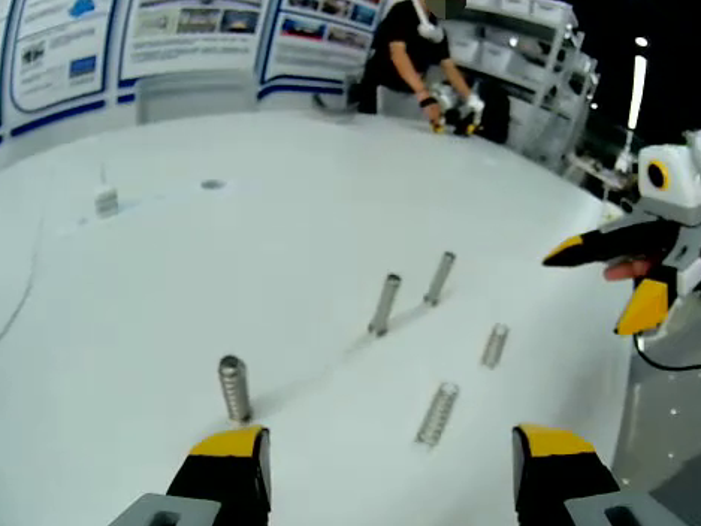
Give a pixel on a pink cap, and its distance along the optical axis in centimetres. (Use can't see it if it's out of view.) can't see it
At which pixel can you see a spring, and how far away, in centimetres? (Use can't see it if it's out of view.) (233, 389), 15 centimetres
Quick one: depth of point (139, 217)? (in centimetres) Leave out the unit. 34
